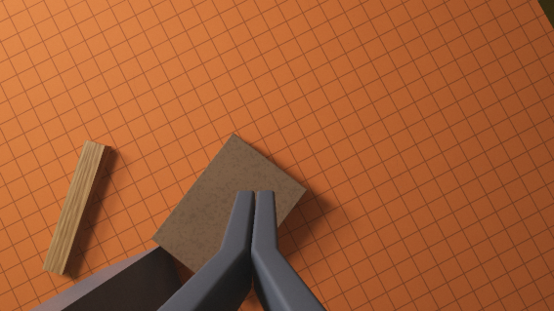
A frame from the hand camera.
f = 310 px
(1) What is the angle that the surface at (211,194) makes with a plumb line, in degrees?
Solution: 90
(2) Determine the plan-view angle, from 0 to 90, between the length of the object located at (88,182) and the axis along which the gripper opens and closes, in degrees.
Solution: 73
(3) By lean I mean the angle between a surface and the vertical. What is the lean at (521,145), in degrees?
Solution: 90
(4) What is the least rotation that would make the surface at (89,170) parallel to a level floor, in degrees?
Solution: 0
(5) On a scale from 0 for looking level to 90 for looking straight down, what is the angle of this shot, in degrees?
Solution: 88
